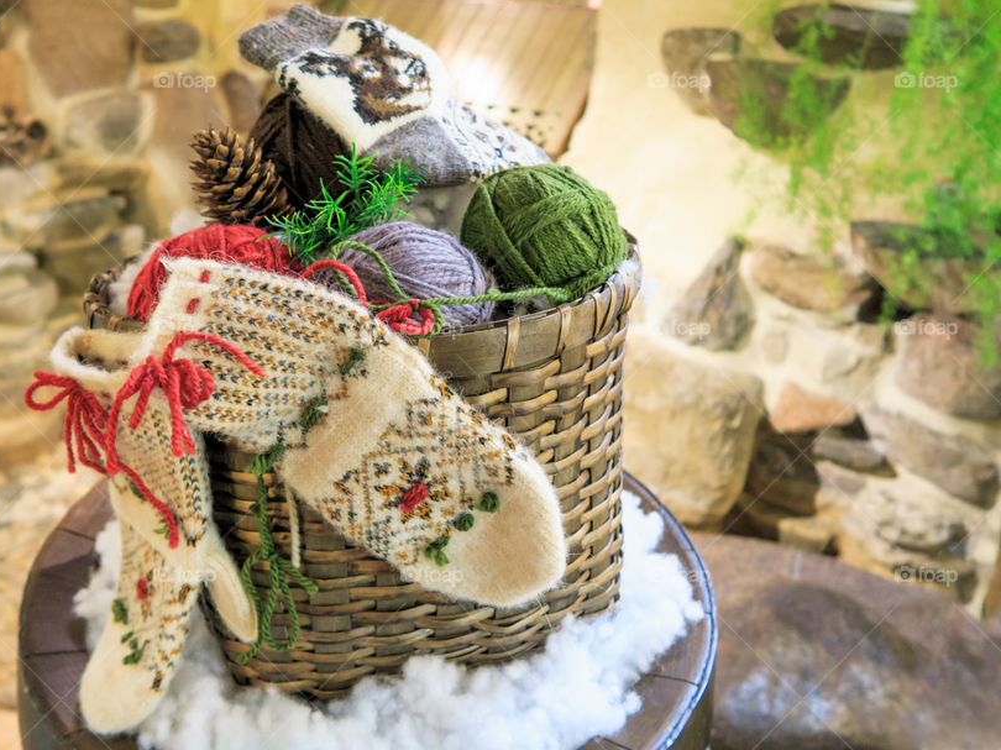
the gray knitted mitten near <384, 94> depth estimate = 31.5 inches
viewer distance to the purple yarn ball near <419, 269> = 27.5 inches
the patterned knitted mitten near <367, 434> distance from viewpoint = 26.7 inches
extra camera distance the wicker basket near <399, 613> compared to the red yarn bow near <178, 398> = 4.3 inches
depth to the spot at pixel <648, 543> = 35.2 inches
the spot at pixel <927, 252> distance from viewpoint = 46.4 inches
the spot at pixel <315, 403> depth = 26.7 inches
